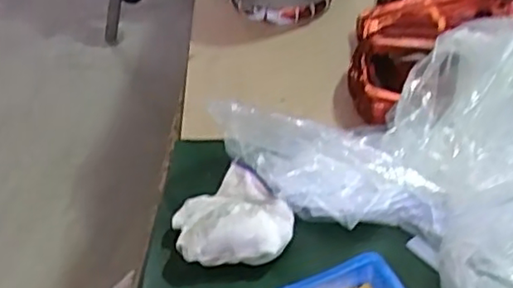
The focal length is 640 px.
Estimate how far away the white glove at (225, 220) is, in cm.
57.2
